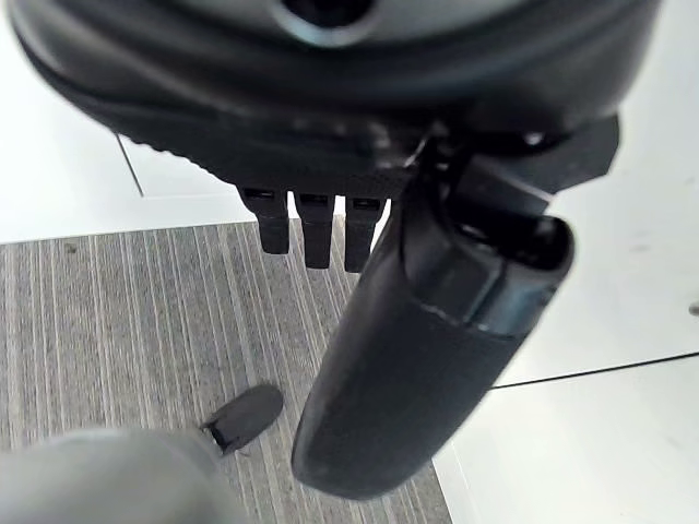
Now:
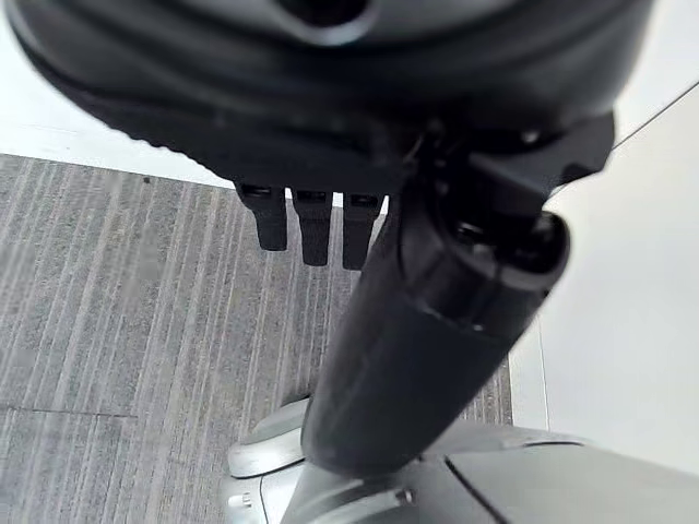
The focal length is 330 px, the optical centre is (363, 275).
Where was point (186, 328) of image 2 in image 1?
[12, 417]
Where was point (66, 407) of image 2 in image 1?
out of view
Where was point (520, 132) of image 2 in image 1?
on the gripper
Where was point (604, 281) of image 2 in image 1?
hidden
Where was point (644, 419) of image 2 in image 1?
hidden
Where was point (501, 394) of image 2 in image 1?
hidden
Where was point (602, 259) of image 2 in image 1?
hidden
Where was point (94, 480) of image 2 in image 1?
out of view
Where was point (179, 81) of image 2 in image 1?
on the gripper
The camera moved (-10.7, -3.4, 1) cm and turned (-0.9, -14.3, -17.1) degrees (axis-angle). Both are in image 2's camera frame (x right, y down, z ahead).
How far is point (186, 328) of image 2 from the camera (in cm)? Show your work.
Match in image 1: (12, 417)
Lens distortion: too large to triangulate
Depth: about 58.2 cm
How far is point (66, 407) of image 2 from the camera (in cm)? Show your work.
Match in image 1: out of view, so can't triangulate
Depth: about 51.4 cm
